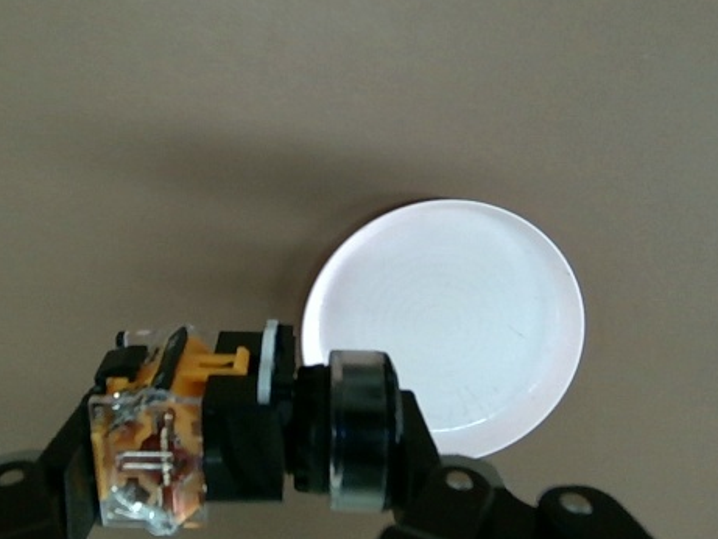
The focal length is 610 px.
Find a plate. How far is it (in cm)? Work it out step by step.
Position in the image: (466, 313)
Edge pixels: (344, 244), (566, 389)
Size in pixels = √((566 − 344)² + (389 − 244)²) = 265 px
Real size ≈ 18.1 cm
Depth = focal length × real size ÷ size in pixels = 610 × 18.1 ÷ 265 = 41.7 cm
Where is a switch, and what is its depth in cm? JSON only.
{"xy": [239, 430], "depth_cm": 12.5}
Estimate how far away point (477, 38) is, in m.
0.376
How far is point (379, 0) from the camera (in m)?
0.371
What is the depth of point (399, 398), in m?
0.136
